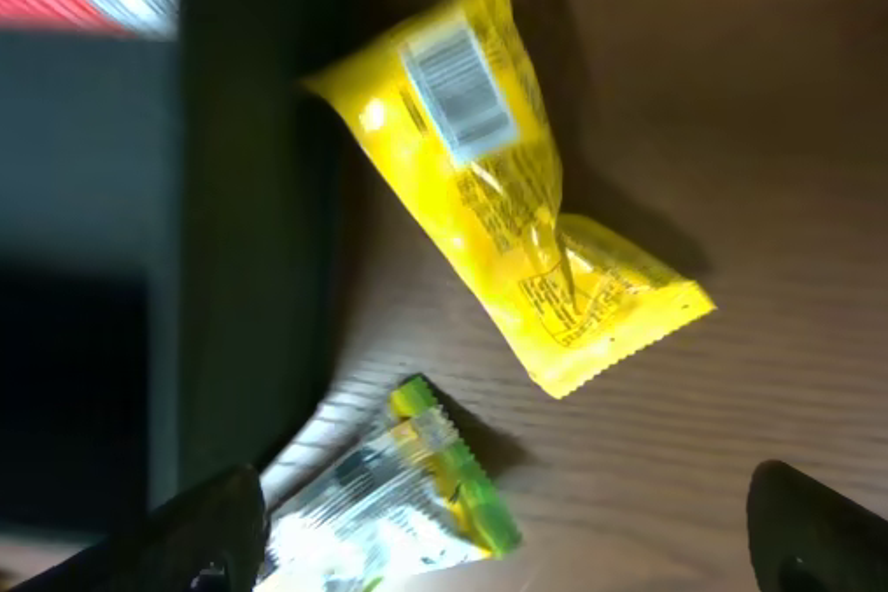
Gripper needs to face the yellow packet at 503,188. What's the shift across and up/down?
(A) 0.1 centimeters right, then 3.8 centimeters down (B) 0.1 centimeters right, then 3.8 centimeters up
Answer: B
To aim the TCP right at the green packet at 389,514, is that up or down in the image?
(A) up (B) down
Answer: B
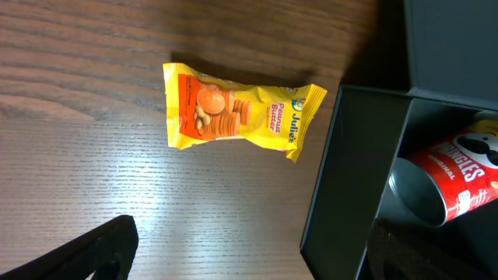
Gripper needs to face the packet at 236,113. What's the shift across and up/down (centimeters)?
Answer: 0.9 centimeters left, then 0.8 centimeters up
